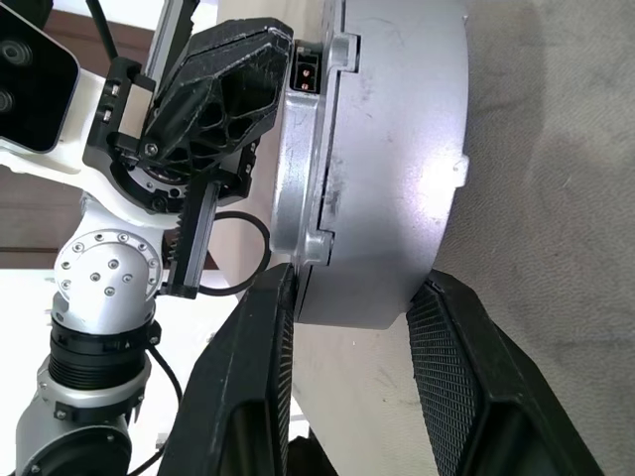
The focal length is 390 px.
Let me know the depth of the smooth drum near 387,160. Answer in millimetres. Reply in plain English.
The camera is separated from the smooth drum near 387,160 by 69 mm.
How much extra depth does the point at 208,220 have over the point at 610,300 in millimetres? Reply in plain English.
Along the depth axis, the point at 208,220 lies beyond the point at 610,300 by 89 mm.
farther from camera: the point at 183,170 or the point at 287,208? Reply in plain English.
Out of the point at 183,170 and the point at 287,208, the one further from the camera is the point at 183,170.
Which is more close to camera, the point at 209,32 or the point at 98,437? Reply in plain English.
Checking the point at 209,32 against the point at 98,437, the one with less depth is the point at 209,32.
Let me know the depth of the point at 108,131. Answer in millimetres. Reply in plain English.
The range from the camera to the point at 108,131 is 126 mm.
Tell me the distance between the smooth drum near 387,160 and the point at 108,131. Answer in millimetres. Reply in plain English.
The 3D distance between the smooth drum near 387,160 and the point at 108,131 comes to 100 mm.
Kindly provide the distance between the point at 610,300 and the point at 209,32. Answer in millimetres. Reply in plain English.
The real-world distance between the point at 610,300 and the point at 209,32 is approximately 105 mm.
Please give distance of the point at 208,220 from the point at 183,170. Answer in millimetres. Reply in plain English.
The distance separating the point at 208,220 and the point at 183,170 is roughly 28 mm.
